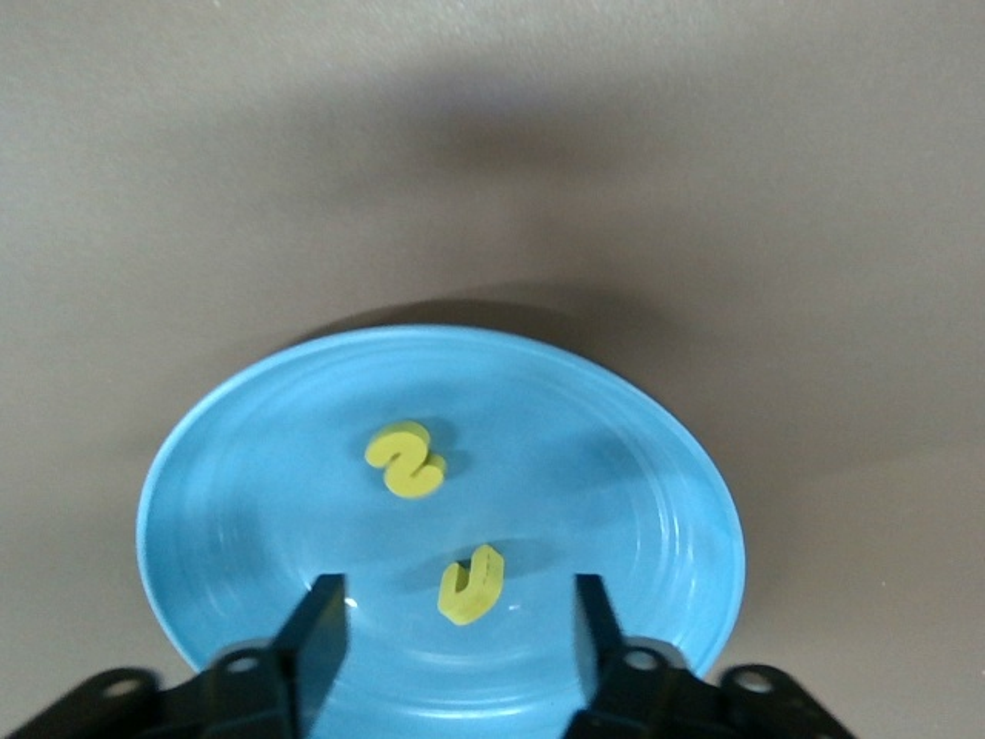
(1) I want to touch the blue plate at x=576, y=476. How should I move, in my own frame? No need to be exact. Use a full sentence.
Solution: My fingers reach the blue plate once I move 4 centimetres right, 3 centimetres up and 3 centimetres forward.
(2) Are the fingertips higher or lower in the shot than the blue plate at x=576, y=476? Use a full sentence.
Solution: The fingertips are lower in the shot.
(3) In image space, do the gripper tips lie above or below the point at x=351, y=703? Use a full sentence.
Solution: In the photo, the gripper tips are above the point at x=351, y=703.
